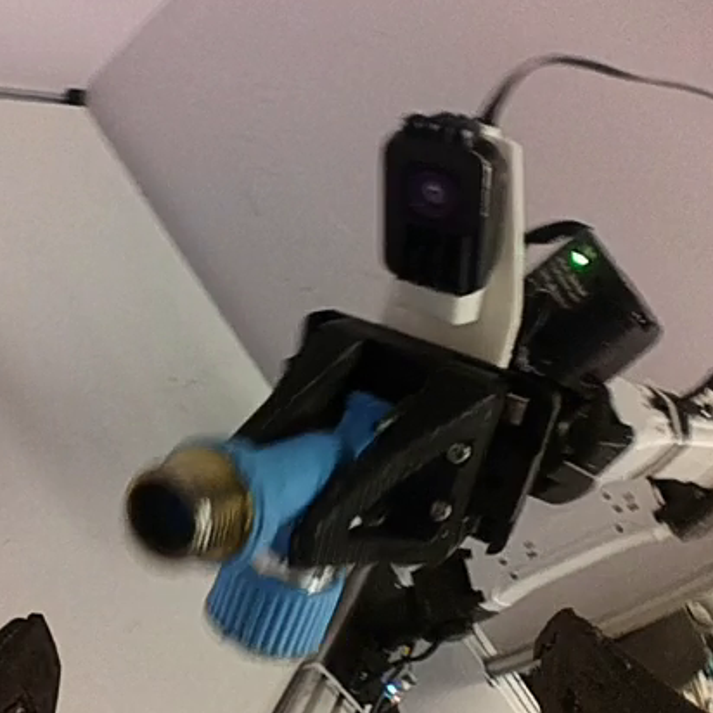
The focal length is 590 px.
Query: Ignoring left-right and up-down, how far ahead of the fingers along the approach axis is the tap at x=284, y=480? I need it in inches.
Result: 2.4 inches.
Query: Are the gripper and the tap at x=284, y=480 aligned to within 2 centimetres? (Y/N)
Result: Y.
